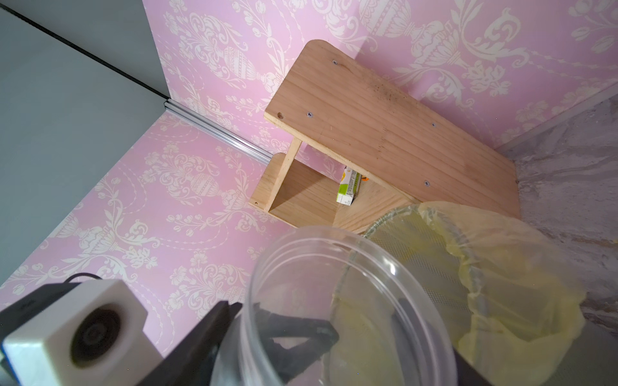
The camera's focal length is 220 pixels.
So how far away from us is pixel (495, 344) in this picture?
Approximately 12.9 centimetres.

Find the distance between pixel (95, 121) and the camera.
That's 77.1 centimetres.

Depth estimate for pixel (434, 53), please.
It's about 42.4 centimetres away.

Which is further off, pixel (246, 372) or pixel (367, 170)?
I'd go with pixel (367, 170).

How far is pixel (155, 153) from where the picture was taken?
Approximately 77.4 centimetres.

